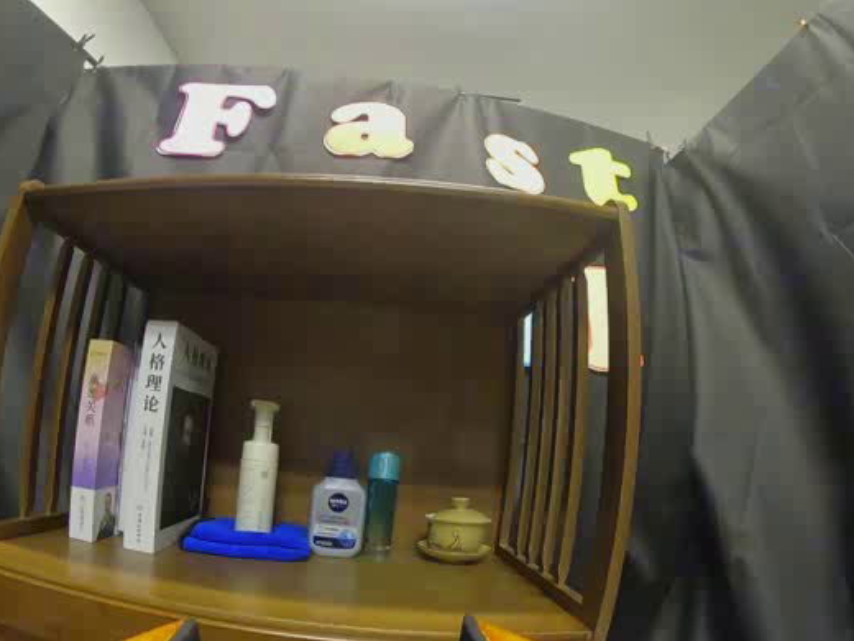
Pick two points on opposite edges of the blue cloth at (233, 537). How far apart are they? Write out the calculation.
Real size ~ 13.2 cm
Endpoints: (188, 534), (308, 544)
Size in pixels = sqrt((308 - 188)**2 + (544 - 534)**2) = 120 px
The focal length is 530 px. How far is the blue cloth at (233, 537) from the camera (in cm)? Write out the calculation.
Depth = focal length * real size / size in pixels = 530 * 13.2 / 120 = 58.3 cm
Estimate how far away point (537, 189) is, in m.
1.329
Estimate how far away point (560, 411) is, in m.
0.512
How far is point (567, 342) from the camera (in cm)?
51.4
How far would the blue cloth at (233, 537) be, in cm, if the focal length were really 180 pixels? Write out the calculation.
Depth = focal length * real size / size in pixels = 180 * 13.2 / 120 = 19.8 cm
